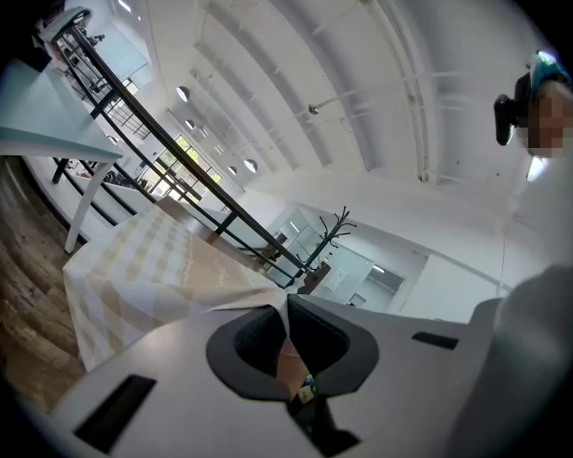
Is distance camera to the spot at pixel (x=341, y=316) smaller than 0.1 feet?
Nope
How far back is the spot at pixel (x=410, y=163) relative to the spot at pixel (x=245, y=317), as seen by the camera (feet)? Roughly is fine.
6 feet
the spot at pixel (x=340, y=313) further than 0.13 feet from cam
Yep
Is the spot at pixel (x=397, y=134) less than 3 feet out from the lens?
Nope
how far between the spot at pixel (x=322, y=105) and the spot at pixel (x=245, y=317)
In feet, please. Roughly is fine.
12 feet
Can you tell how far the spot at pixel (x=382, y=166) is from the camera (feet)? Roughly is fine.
8 feet
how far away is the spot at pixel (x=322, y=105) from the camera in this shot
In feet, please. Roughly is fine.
8 feet
